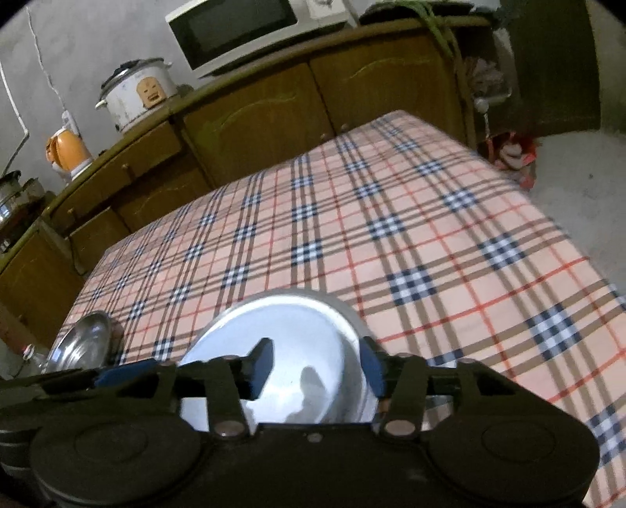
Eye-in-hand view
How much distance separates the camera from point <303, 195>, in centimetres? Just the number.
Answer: 47.7
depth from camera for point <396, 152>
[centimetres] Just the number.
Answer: 47.3
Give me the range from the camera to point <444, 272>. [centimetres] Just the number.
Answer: 26.3
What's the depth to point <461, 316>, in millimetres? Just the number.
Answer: 224
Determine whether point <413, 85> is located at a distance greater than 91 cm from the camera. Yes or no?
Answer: No
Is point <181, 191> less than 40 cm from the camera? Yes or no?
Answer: No
